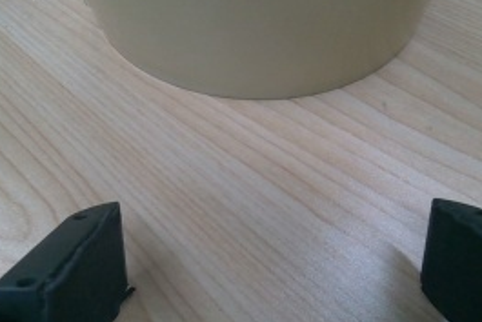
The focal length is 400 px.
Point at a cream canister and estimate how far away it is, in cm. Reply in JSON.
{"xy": [257, 31], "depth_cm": 9.6}
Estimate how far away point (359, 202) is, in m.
0.116
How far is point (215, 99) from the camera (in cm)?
13.5
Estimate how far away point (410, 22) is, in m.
0.128
